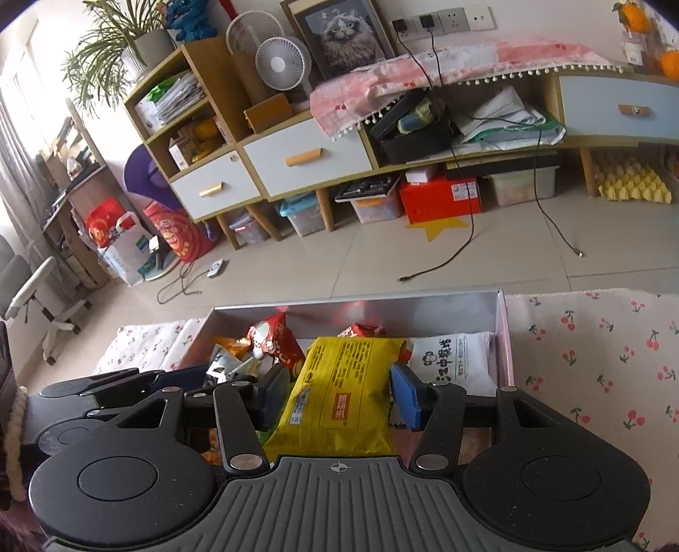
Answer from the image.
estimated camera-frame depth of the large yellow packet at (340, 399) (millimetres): 144
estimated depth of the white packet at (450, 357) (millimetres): 178
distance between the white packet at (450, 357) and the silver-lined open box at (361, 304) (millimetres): 76
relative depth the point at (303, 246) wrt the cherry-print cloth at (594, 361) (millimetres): 900
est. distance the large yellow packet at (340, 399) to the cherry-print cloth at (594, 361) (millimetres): 172
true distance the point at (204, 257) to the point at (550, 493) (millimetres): 1455
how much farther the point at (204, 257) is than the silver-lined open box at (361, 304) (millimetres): 1102
